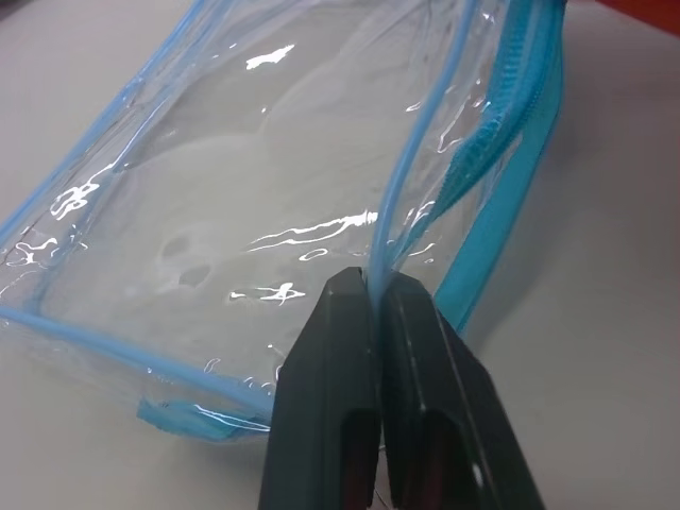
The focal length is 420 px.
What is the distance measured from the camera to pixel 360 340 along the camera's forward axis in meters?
0.066

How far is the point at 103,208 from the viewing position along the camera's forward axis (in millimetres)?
181

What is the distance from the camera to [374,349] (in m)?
0.066

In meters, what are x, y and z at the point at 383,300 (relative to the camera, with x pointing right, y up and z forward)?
(0.008, -0.008, 0.079)

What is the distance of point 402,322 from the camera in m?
0.071

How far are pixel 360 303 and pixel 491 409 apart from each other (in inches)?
1.06

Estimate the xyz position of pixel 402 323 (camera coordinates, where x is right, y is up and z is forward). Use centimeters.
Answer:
(1.0, -1.1, 7.0)

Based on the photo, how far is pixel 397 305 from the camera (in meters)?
0.074

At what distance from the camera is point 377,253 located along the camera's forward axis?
91 mm

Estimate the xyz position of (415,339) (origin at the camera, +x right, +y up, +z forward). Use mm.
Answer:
(12, -13, 67)

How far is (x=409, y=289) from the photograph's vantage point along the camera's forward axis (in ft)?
0.257

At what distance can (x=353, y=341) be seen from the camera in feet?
0.216

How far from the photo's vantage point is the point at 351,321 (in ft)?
0.229
